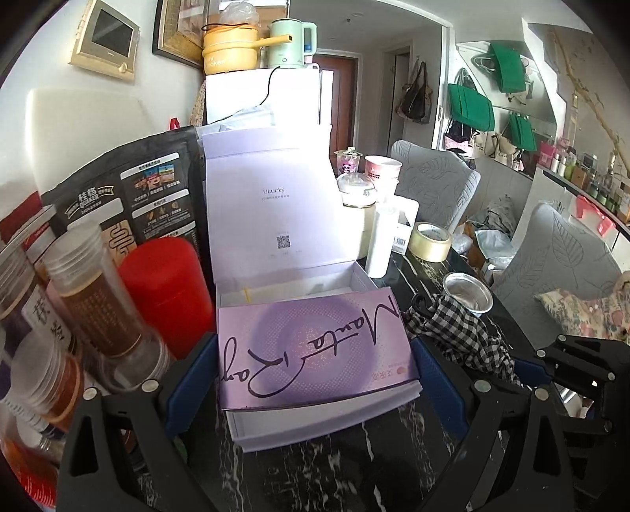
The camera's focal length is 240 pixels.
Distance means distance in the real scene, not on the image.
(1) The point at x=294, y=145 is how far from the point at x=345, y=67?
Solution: Around 372.8 centimetres, point to point.
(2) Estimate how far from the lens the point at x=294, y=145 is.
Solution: Somewhere near 40.0 centimetres.
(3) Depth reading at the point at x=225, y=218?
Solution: The point at x=225, y=218 sits about 35.0 centimetres away.
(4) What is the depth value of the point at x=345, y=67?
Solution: 276.3 centimetres from the camera.
